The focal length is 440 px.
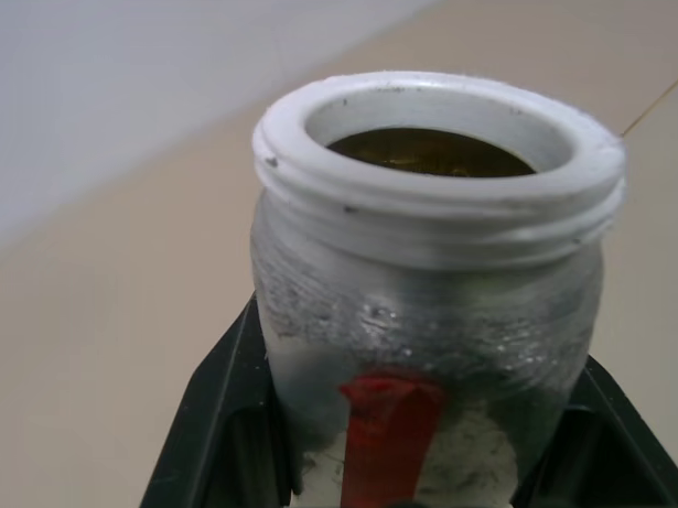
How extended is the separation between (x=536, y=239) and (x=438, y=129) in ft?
0.071

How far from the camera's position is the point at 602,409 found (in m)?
0.063

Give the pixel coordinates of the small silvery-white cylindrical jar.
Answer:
(430, 324)

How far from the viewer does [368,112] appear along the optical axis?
65 mm

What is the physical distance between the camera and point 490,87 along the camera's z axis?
6.2 cm

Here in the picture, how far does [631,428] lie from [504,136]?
0.046m

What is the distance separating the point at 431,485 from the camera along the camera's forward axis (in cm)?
6.0

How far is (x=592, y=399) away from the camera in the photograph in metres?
0.064

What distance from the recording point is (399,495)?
6.1 centimetres

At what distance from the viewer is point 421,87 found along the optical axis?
62 millimetres

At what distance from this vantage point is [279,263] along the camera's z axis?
0.057m

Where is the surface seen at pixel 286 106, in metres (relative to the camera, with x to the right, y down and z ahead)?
(-0.007, -0.020, 0.059)

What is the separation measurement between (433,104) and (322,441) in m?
0.051

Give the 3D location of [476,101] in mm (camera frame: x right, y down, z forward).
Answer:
(20, -22, 61)

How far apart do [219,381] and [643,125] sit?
41.4cm
